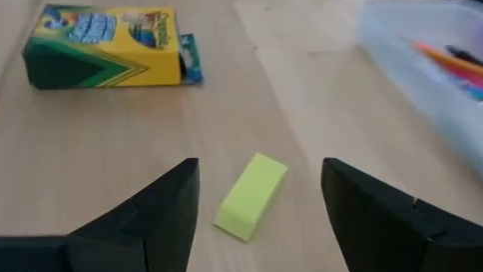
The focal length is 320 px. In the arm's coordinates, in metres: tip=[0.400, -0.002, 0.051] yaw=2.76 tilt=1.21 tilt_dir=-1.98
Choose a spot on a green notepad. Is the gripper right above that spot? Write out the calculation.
Green notepad: pixel (243, 206)
Spot straight below the gripper: (241, 252)
Gap right in the image ~ 0.001 m
Gap up in the image ~ 0.021 m
Image right, in the arm's axes = (cos(yaw), sin(yaw)) = (cos(2.76), sin(2.76)) = (-0.928, 0.372)
Image up, in the arm's axes = (-sin(yaw), cos(yaw)) = (-0.372, -0.928)
Move = gap right * image right + gap up * image up = 0.001 * (-0.928, 0.372) + 0.021 * (-0.372, -0.928) = (-0.009, -0.019) m
New position = tip + move = (0.400, -0.002) + (-0.009, -0.019) = (0.391, -0.021) m
Distance to move = sqrt((-0.009)**2 + (-0.019)**2) = 0.021 m
Lined up (within 0.02 m)? 0.021 >= 0.02, so no
